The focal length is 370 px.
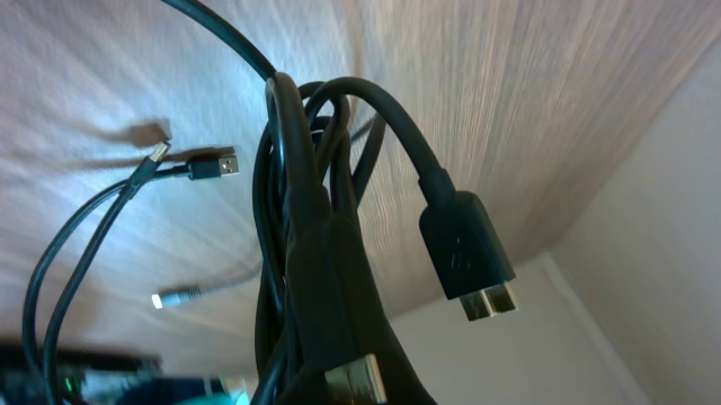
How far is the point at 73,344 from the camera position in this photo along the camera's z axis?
1.293 feet

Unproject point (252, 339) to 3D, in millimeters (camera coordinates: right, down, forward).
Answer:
(-180, 225, 604)

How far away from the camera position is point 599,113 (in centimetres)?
38.1

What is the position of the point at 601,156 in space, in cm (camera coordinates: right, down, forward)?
(31.9, -6.2, 48.1)

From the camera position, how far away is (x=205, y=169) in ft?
0.79

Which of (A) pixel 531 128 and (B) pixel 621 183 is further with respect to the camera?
(B) pixel 621 183

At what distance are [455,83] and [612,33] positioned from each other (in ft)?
0.44

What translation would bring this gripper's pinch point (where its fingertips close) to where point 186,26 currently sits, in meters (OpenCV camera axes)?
(-0.081, -0.116, 0.074)

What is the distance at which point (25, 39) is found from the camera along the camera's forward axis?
0.15 m

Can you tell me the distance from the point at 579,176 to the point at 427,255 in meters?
0.24

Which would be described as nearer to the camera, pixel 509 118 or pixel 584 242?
pixel 509 118

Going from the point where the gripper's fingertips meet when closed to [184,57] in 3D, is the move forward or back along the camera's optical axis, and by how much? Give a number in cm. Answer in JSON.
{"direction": "forward", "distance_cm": 8.6}

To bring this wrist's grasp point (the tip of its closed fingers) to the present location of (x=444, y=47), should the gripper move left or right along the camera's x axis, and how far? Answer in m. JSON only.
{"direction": "right", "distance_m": 0.055}

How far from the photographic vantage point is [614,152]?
487 millimetres

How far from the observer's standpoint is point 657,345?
24.62 inches

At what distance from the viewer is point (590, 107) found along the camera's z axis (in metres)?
0.36

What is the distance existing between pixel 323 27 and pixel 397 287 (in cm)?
52.4

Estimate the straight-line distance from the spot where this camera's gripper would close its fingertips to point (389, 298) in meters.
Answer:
0.62

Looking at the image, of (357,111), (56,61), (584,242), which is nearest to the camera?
(56,61)

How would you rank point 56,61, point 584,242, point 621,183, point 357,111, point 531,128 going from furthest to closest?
point 584,242 > point 621,183 > point 531,128 > point 357,111 > point 56,61

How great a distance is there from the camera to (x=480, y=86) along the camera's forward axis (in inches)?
10.98

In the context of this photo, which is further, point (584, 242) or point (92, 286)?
point (584, 242)

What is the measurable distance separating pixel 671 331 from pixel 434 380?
44.2cm

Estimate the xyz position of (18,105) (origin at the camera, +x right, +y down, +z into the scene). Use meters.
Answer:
(-0.162, -0.047, 0.171)

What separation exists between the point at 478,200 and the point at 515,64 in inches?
9.13

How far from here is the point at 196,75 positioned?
191mm

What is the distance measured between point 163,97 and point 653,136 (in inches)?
21.54
